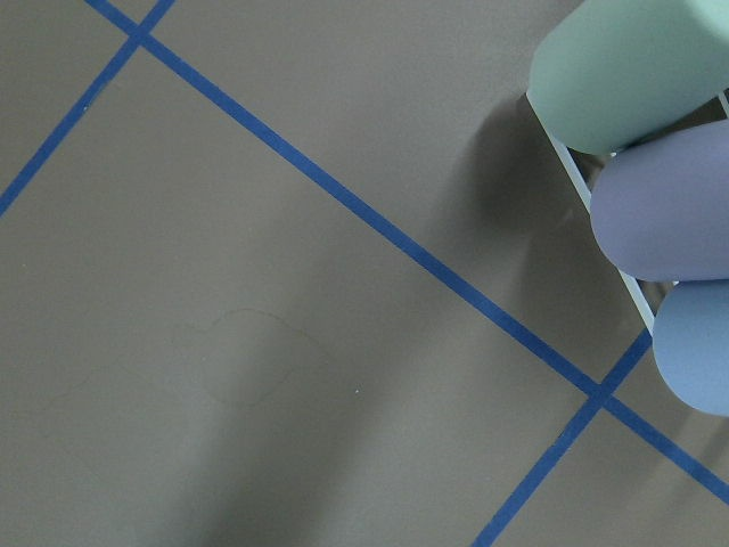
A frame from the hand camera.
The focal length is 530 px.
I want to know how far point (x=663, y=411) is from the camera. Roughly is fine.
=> The depth is 0.34 m.
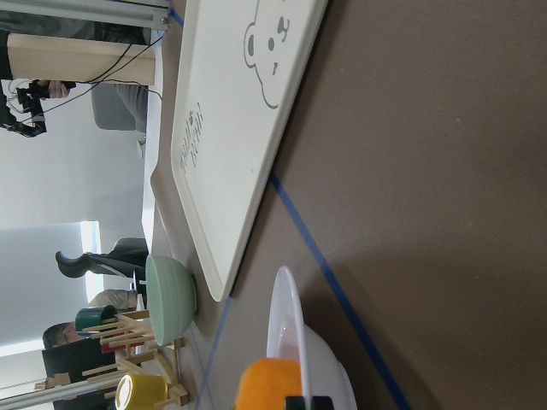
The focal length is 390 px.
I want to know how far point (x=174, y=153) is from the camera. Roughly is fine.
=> The depth is 0.67 m.
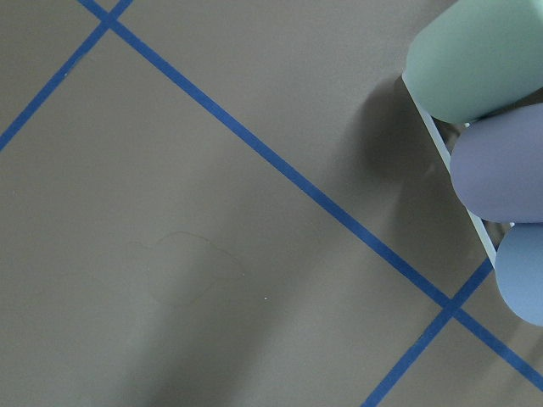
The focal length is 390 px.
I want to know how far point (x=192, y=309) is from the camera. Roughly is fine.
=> The depth is 0.34 m.
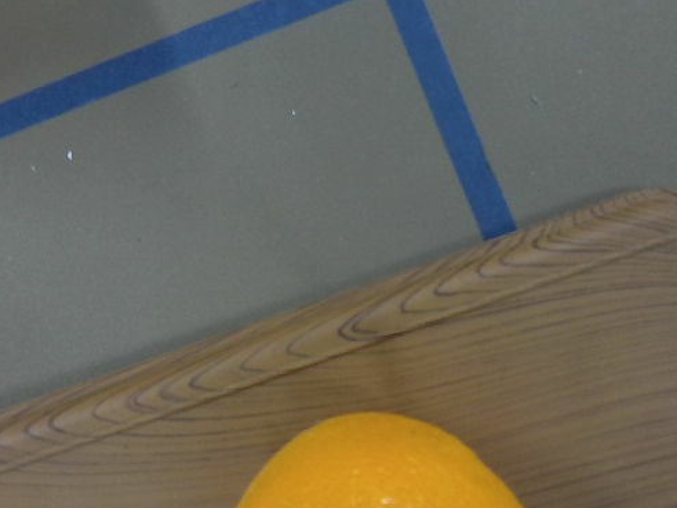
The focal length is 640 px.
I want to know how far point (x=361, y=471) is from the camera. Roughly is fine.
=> The depth is 0.13 m.
